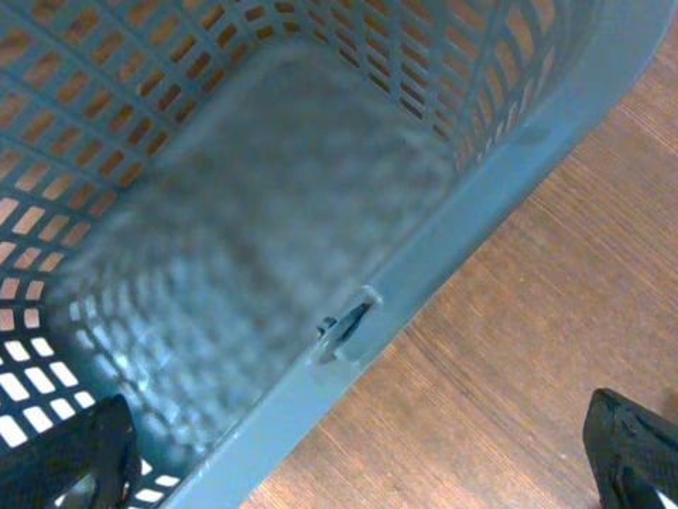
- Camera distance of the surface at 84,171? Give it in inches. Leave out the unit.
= 14.5
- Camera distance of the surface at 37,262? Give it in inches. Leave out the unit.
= 16.0
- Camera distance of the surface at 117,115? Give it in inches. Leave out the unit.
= 14.0
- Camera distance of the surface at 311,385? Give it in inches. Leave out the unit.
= 5.5
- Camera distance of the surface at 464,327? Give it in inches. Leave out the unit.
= 15.3
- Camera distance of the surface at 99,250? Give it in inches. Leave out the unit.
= 16.9
